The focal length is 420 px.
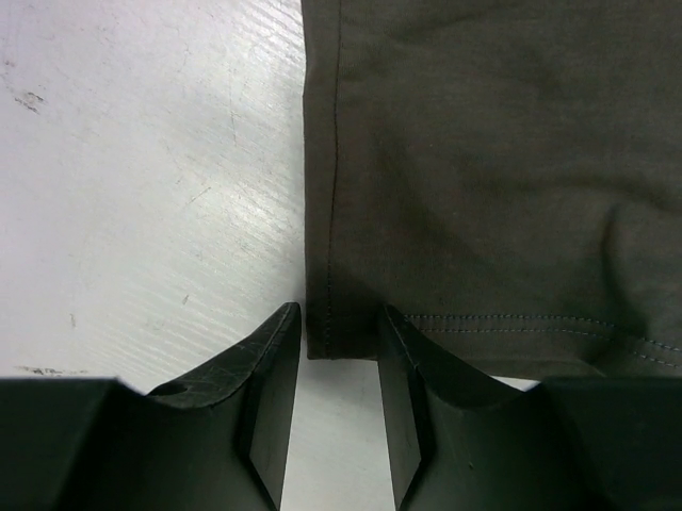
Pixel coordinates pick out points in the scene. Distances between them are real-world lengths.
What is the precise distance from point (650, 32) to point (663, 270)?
72 mm

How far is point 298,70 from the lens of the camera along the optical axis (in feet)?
0.413

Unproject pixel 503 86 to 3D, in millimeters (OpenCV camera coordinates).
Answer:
(50, -53, 123)

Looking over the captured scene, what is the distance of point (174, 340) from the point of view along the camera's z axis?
0.161 m

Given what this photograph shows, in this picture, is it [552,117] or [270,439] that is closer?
[270,439]

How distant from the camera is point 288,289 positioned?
0.493 ft

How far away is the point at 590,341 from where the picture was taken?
144 mm

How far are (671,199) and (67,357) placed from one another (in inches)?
8.80

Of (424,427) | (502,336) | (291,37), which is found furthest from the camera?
(502,336)

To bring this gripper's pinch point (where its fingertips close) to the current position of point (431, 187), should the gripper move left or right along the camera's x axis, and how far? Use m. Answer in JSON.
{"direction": "right", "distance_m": 0.033}

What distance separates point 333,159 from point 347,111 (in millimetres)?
15

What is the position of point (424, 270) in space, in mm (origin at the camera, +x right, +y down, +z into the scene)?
(30, 3, 141)

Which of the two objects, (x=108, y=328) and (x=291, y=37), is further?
(x=108, y=328)

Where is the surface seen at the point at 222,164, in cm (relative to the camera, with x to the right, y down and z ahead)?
(-3.7, -3.2, 13.7)

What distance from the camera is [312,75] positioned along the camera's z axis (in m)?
0.124

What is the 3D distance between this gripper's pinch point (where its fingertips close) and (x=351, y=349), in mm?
16

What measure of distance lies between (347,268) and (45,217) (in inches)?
4.30

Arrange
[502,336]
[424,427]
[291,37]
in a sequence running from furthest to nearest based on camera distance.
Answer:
[502,336], [291,37], [424,427]

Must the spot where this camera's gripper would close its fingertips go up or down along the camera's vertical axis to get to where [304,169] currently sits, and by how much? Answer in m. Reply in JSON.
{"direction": "up", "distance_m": 0.048}

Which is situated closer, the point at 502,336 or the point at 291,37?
the point at 291,37

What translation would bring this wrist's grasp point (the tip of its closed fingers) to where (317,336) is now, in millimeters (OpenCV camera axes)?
(-4, 8, 1)

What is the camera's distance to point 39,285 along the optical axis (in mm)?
157

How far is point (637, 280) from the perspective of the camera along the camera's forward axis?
134 mm

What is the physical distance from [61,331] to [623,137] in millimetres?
209

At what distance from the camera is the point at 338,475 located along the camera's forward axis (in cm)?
17.7

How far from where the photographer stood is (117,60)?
0.128 metres

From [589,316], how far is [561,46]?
0.088 metres
